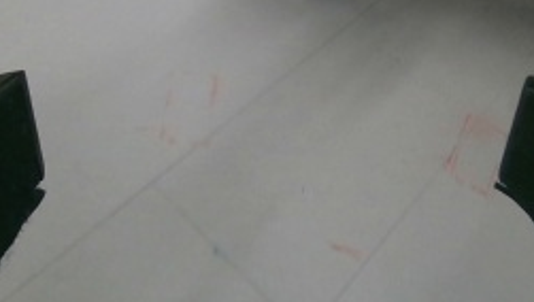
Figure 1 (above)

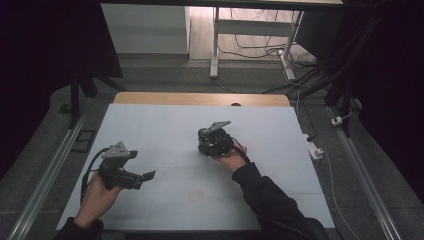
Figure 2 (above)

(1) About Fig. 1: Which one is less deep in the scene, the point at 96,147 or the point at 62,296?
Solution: The point at 62,296
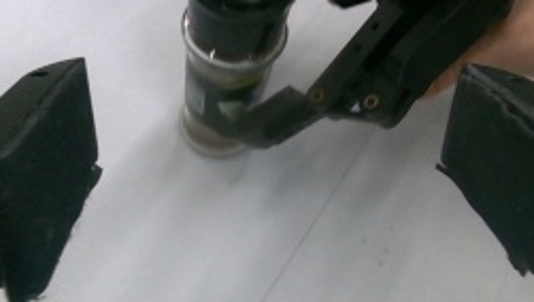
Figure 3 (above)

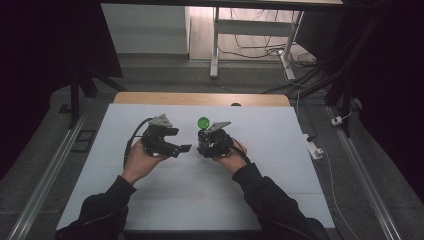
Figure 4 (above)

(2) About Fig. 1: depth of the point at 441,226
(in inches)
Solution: 8.8 in
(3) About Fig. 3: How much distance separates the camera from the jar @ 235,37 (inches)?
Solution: 6.3 in
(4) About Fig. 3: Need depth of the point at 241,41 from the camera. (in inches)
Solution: 6.4 in
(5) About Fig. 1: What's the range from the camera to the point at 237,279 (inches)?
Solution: 7.7 in
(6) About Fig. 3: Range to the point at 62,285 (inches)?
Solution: 7.7 in
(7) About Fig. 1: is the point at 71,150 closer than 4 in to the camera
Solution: No
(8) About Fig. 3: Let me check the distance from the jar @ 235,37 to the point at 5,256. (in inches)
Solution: 4.3 in
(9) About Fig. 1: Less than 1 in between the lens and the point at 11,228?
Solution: No
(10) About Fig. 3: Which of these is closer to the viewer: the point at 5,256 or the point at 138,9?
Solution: The point at 5,256
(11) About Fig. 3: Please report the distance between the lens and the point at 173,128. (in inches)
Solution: 9.5 in
